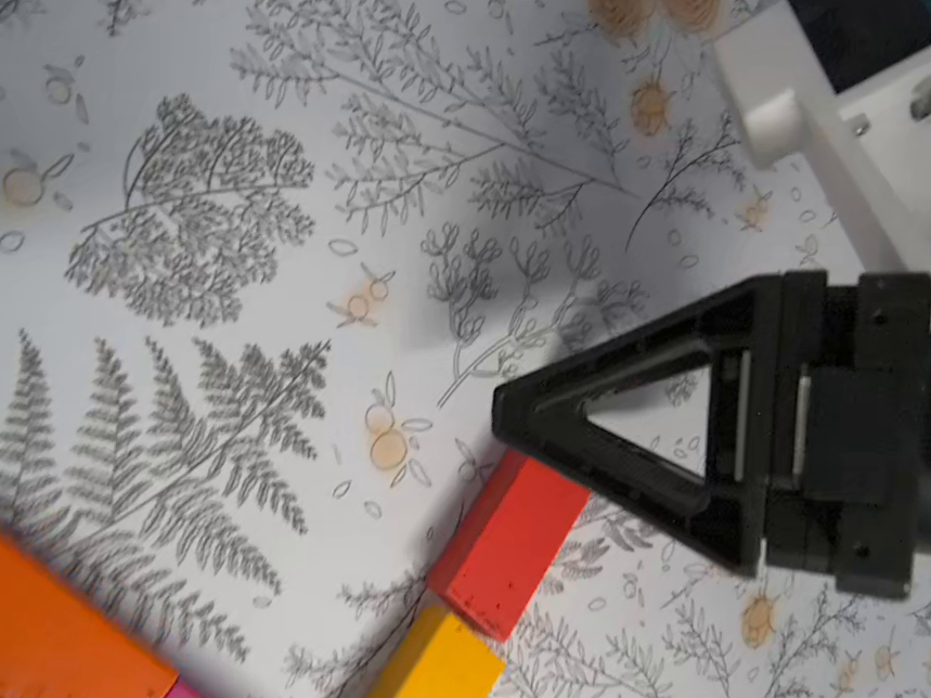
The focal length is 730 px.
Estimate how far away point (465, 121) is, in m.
0.249
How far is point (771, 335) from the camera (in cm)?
16.5
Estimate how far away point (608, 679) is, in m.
0.274
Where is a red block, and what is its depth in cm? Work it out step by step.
Pixel: (512, 534)
Edge pixels: (464, 521), (548, 569)
Size in pixels = sqrt((548 - 464)**2 + (569 - 521)**2) = 97 px
True size ~ 3.2 cm
Distance = focal length * true size / size in pixels = 730 * 3.2 / 97 = 24.1 cm
